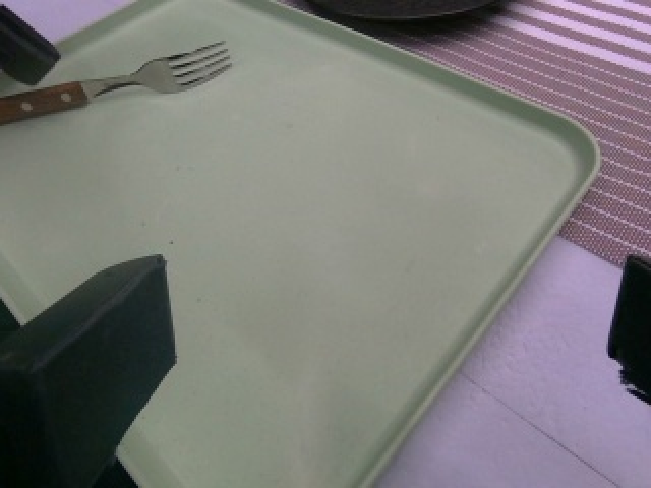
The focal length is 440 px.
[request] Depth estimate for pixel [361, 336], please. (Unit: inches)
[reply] around 7.6 inches
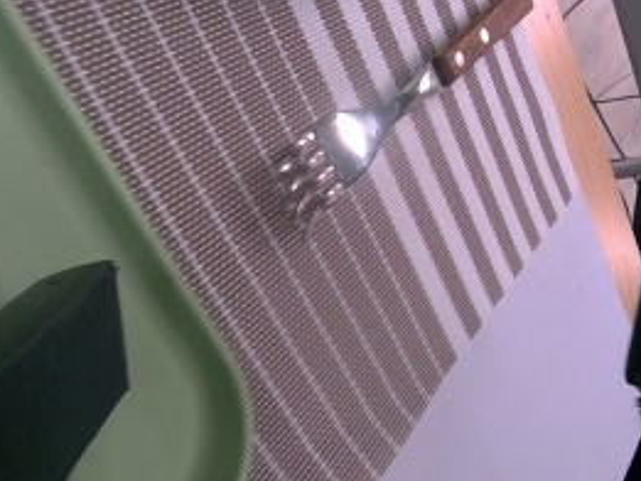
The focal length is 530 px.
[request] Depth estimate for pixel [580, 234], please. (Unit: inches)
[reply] around 12.2 inches
